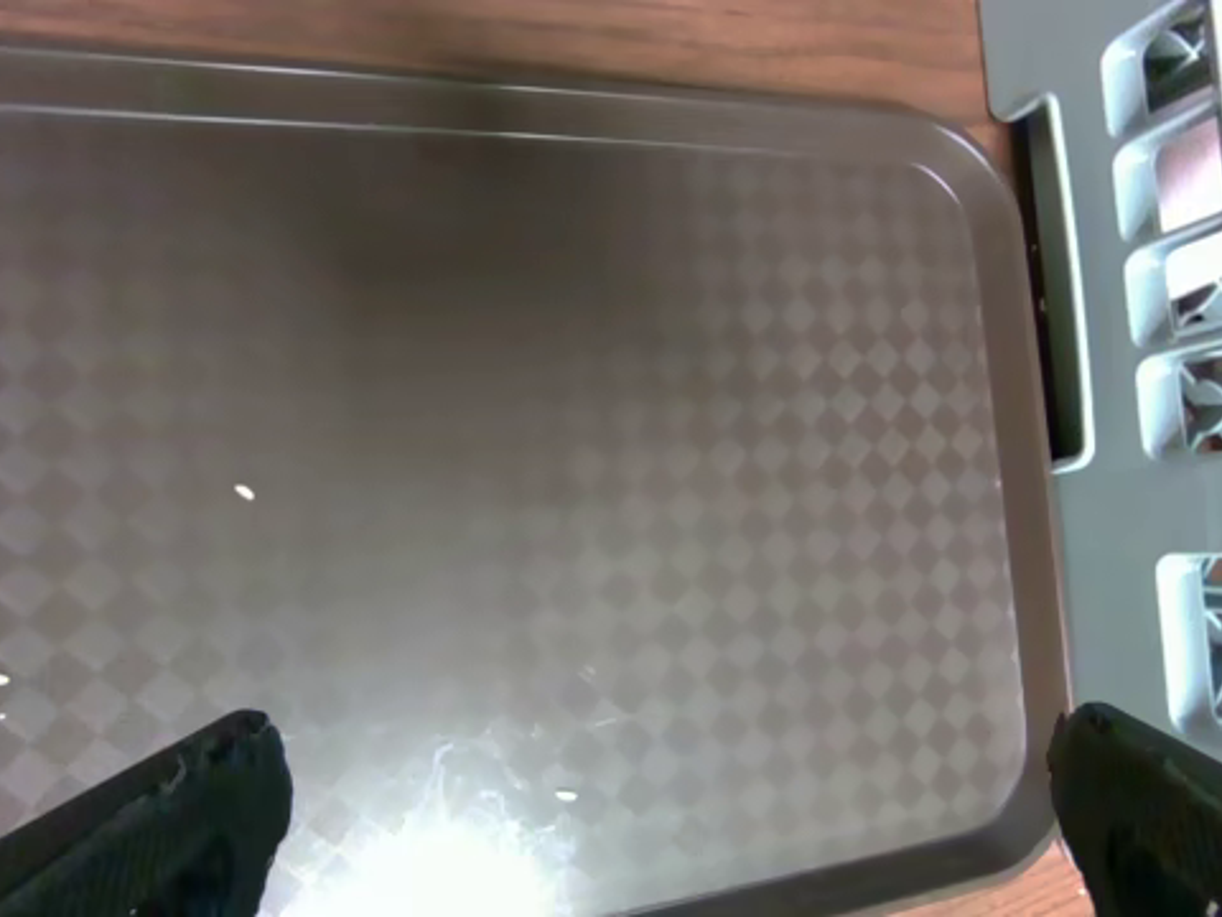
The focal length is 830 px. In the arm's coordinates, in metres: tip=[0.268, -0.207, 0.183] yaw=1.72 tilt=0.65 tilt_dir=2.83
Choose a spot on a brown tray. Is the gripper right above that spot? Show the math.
Brown tray: at (444, 419)
Going straight down, the gripper lands at: (476, 624)
Offset right in the picture ≈ -0.013 m
Offset up in the picture ≈ 0.068 m
Picture right, in the arm's axes = (cos(yaw), sin(yaw)) = (cos(1.72), sin(1.72)) = (-0.149, 0.989)
Picture up, in the arm's axes = (-sin(yaw), cos(yaw)) = (-0.989, -0.149)
Move = offset right · picture right + offset up · picture up = -0.013 · (-0.149, 0.989) + 0.068 · (-0.989, -0.149) = (-0.065, -0.023) m
Goal = tip + move = (0.268, -0.207) + (-0.065, -0.023) = (0.203, -0.230) m
Distance to move = √((-0.065)² + (-0.023)²) = 0.069 m
Lined up (within 0.02 m)? 0.069 ≥ 0.02, so no
